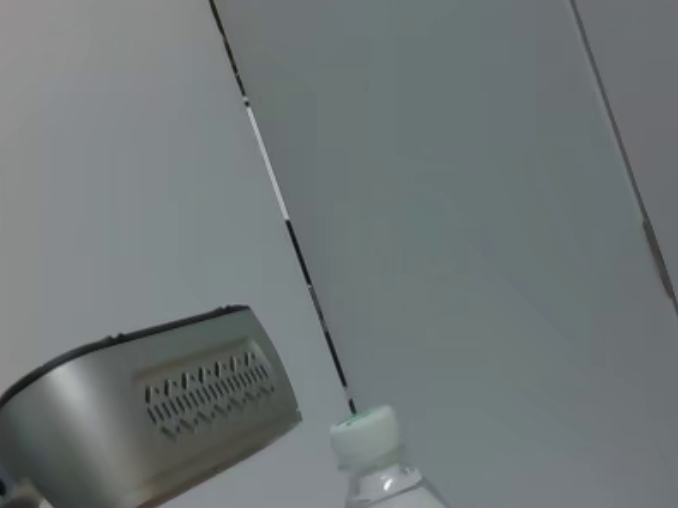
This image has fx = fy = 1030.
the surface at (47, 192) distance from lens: 84.7 centimeters.
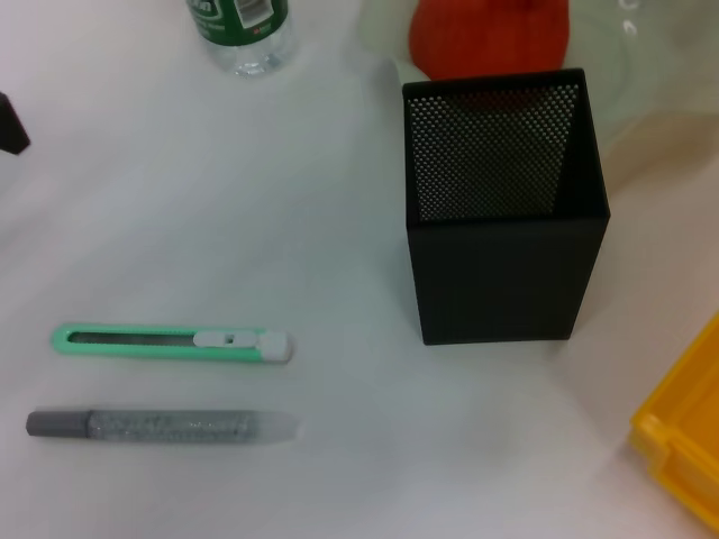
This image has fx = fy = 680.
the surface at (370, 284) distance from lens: 36.2 centimeters.
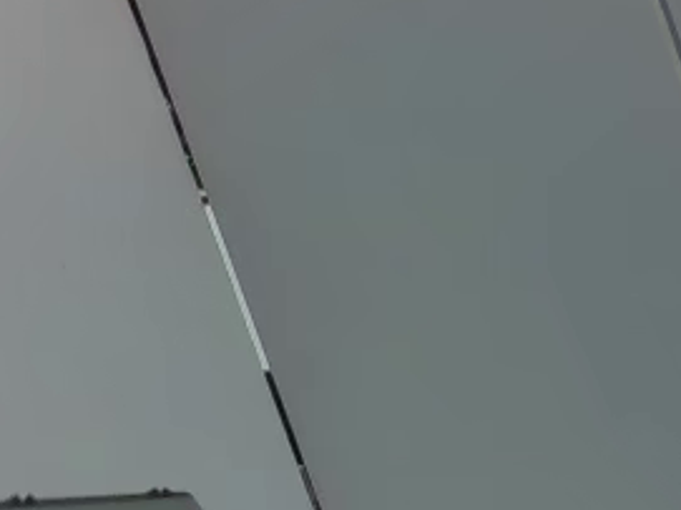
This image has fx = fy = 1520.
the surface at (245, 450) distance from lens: 92.2 centimeters.
